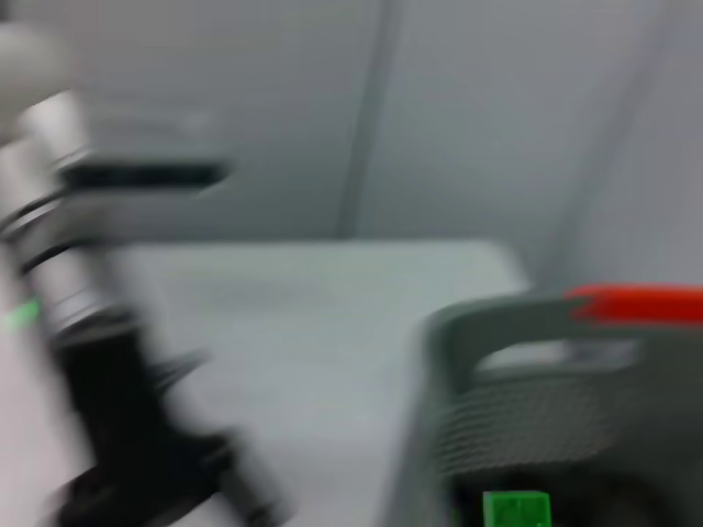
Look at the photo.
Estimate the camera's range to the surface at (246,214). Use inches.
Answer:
~33.4 in
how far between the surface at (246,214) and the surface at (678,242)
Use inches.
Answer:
~19.6 in
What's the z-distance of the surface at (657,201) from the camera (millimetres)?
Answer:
~713 mm
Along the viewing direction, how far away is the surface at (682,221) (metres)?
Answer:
~0.674 m
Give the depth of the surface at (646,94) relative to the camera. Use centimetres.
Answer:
~73.9 cm
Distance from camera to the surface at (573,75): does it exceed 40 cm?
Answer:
yes
